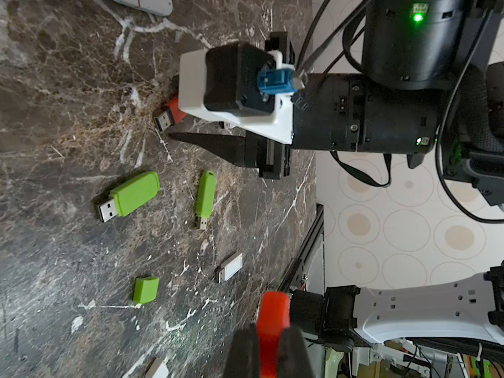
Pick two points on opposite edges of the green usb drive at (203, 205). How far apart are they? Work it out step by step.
True span: about 5.5 cm
Endpoints: (201, 229), (208, 171)
Span in the image = sqrt((208 - 201)^2 + (229 - 171)^2) = 58 px
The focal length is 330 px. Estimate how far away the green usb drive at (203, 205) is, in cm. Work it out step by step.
Distance = focal length * true span / span in the image = 330 * 5.5 / 58 = 31.3 cm
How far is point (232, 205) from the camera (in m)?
0.394
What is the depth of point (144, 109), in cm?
25.6
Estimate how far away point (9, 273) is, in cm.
17.2
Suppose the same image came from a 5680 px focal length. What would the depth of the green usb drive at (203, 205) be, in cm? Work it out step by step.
Distance = focal length * true span / span in the image = 5680 * 5.5 / 58 = 538.6 cm
